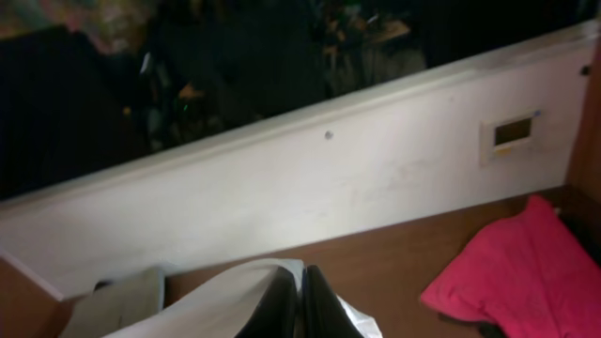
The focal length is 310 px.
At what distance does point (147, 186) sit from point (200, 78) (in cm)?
31.2

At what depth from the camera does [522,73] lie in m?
0.63

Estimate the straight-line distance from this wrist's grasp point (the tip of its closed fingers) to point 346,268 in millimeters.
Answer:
748

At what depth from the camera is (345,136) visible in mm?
706

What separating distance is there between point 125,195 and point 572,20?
1.08 m

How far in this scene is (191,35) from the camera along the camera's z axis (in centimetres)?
63.9

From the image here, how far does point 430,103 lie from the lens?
662 millimetres

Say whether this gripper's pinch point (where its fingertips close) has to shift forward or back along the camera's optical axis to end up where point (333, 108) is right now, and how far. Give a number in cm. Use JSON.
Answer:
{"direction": "forward", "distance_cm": 59.5}

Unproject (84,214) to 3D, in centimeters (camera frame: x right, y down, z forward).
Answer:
(-58.9, 12.8, 83.2)

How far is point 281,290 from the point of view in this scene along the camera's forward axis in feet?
0.24

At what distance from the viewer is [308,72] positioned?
0.68 m

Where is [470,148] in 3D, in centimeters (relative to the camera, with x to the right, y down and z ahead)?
(41.5, -4.6, 72.7)

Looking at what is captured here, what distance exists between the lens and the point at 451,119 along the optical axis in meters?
0.68

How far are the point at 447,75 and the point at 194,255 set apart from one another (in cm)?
83.3

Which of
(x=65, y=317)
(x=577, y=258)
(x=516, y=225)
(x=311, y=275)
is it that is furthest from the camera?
(x=65, y=317)

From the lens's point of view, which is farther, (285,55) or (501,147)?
(501,147)

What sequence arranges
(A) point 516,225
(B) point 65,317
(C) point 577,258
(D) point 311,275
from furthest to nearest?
(B) point 65,317, (A) point 516,225, (C) point 577,258, (D) point 311,275

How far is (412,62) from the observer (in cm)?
66.5

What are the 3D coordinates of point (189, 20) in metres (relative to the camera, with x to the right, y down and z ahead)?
(-0.224, -0.305, 0.623)

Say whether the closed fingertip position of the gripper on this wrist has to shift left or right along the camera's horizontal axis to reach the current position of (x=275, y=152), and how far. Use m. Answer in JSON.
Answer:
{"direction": "left", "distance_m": 0.053}

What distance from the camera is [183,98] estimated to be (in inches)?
28.17

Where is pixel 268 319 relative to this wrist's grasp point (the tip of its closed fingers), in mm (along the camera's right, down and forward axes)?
(-6, -5, -35)

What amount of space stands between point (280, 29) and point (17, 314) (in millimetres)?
1128

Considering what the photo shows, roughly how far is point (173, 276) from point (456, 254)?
82.7 centimetres

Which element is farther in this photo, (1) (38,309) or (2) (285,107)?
(1) (38,309)

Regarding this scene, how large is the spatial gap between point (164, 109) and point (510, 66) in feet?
2.52
